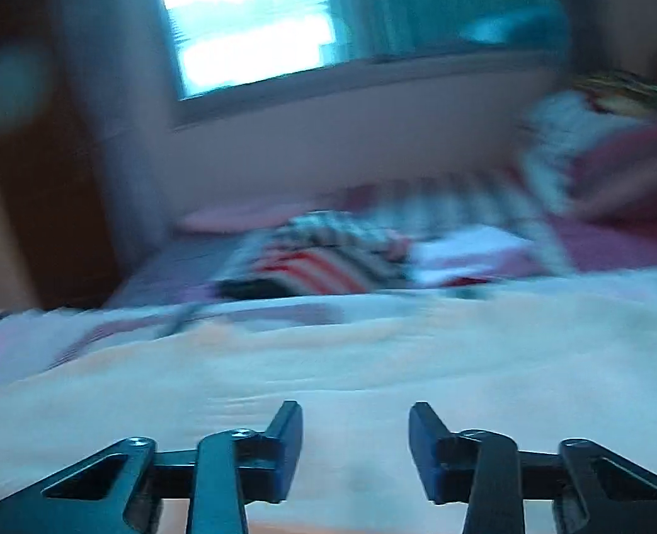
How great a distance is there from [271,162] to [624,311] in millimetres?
1706

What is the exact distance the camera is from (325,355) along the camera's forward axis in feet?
0.867

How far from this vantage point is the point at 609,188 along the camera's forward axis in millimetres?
1004

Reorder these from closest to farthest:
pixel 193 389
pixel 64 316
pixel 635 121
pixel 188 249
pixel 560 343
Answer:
pixel 560 343 → pixel 193 389 → pixel 64 316 → pixel 635 121 → pixel 188 249

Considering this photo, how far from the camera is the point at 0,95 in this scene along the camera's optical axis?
1873 mm

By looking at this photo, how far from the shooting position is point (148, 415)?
0.783 feet

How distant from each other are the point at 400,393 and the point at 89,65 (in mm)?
1952

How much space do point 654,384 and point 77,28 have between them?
211.2cm

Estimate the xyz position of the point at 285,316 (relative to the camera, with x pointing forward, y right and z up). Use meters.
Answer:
(0.322, -0.029, -0.034)

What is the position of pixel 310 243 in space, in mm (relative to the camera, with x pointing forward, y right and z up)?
(816, -31, 40)

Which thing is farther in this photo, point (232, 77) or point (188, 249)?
point (232, 77)

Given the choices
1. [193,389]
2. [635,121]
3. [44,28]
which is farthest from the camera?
[44,28]

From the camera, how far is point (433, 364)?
23.4 cm

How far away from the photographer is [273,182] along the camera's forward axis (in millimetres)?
1853

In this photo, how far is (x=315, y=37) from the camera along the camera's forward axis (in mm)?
1774

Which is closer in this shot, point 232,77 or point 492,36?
point 492,36

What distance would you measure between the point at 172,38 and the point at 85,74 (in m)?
0.400

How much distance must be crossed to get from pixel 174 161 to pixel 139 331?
1706 millimetres

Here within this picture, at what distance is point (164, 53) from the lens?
176.0 cm

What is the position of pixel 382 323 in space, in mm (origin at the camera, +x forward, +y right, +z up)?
(281, 32, -34)

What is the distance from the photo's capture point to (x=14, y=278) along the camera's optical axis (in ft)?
7.447

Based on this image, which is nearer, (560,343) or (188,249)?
(560,343)

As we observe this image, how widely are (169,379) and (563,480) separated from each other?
0.244 meters
